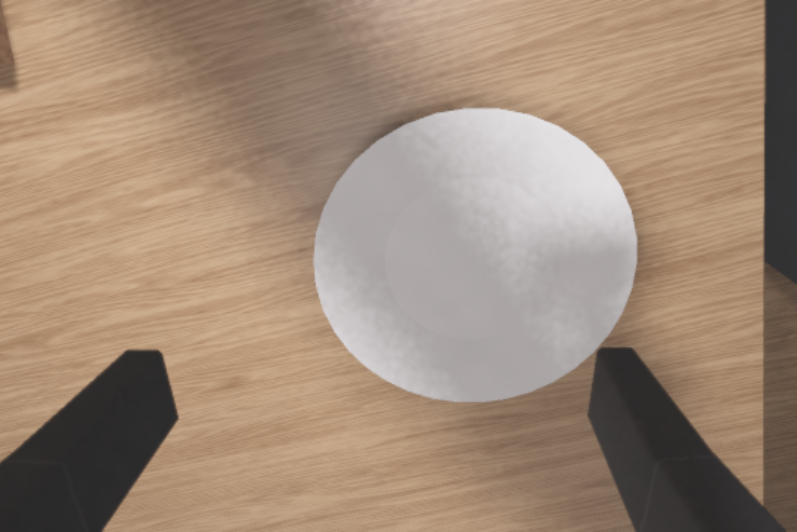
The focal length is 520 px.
How far is the plate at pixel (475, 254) in front of your fingers, counting only the direction they point? Tell me briefly. Close to 277mm.
how much do we shift the wrist sideways to center the fingers on the plate
Tell me briefly. Should be 41mm to the right.
L/R offset to the spot at pixel (591, 2) from the tips? Tell me briefly. It comes to 107mm to the right.
remaining gripper advance to the spot at pixel (591, 2)? Tell me briefly. That'd be 279mm.
How far apart are the jaw tips and the spot at pixel (473, 114)? Tell me briefly. 261mm.
How far must the end effector travel sideways and vertically to aim directly at the spot at pixel (288, 102)? Tell me briefly. You'd go 87mm to the left and 19mm up.
How far must I push the gripper forward so the fingertips line up with the spot at pixel (288, 102)? Tell me briefly. About 280mm along the axis.
